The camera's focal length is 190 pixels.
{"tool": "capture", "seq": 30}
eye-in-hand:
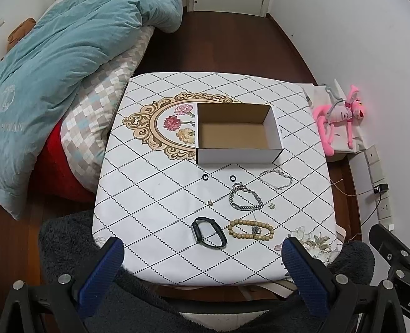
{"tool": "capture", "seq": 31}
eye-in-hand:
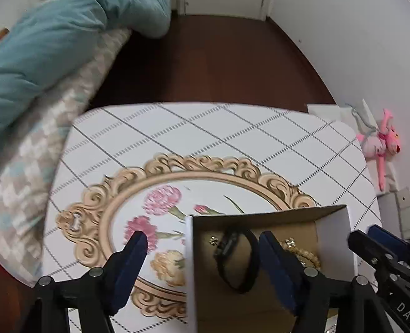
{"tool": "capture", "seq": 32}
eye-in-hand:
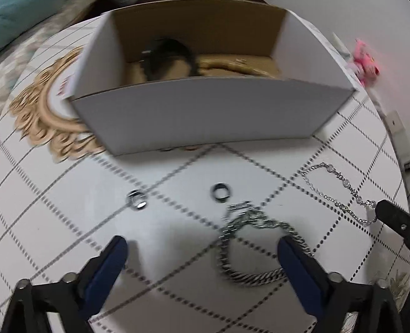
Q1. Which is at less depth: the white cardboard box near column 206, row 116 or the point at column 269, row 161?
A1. the white cardboard box near column 206, row 116

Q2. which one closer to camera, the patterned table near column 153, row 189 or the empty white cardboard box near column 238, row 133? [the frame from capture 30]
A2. the patterned table

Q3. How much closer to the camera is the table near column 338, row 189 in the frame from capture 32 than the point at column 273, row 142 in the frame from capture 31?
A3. 14.2 cm

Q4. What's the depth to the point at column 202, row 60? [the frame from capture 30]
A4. ~126.7 cm

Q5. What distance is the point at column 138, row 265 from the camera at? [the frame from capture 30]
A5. ~33.0 cm

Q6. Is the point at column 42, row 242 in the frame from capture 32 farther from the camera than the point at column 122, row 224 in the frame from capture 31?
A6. no

